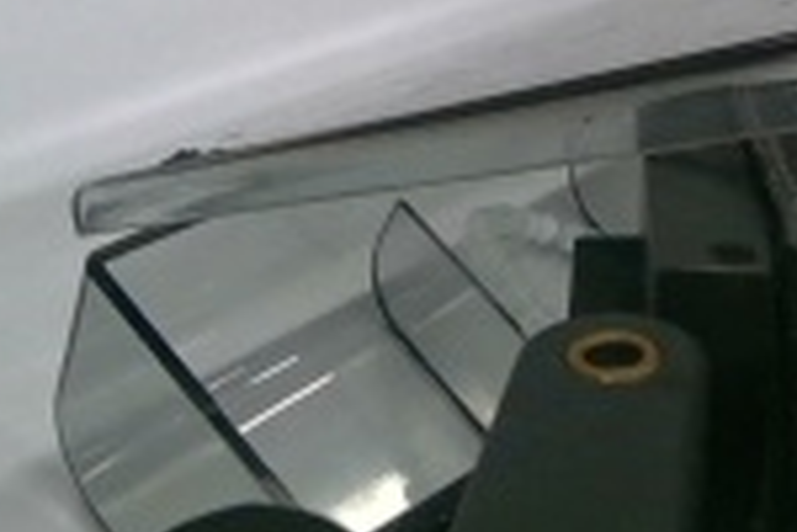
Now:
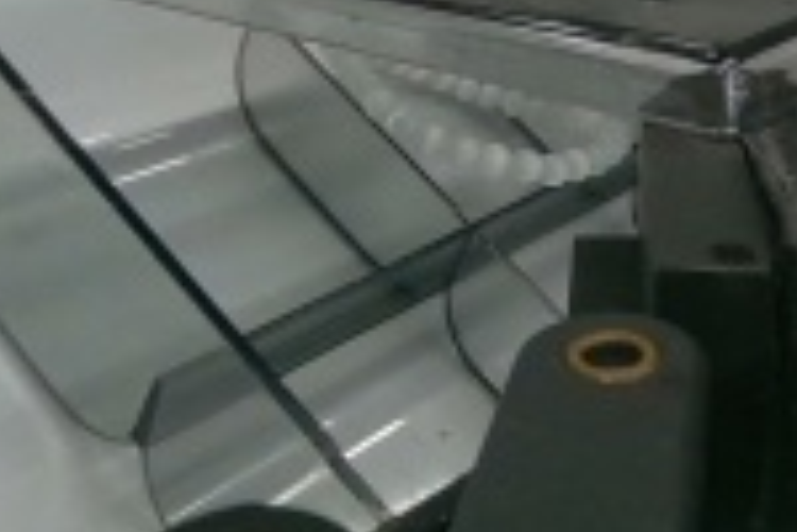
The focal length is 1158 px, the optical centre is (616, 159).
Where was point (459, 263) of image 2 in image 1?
hidden
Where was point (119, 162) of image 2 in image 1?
[258, 376]
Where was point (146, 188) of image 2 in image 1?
[287, 407]
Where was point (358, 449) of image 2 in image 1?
out of view
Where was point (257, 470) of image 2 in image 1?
out of view
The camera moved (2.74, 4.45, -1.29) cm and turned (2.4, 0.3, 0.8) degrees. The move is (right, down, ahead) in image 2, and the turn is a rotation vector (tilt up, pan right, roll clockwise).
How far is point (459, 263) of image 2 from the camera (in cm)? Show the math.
Match in image 1: hidden, so can't triangulate
Estimated depth ≈ 20.6 cm
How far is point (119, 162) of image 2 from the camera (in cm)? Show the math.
Match in image 1: (258, 376)
Lens distortion: small
With the camera's turn undone = (258, 376) rotated by (-2.4, -0.3, -0.8) degrees = (252, 432)
Disparity in y = 432 − 162 = 270 px
Pixels from centre = 432 − 159 = 273 px
Depth = (focal length × move down − pixels from centre × move ahead) / disparity = (1158 × 4.45 − 273 × (-1.29)) / 270 = (5153.1 − (-352.17)) / 270 = 5505.27 / 270 = 20.4 cm
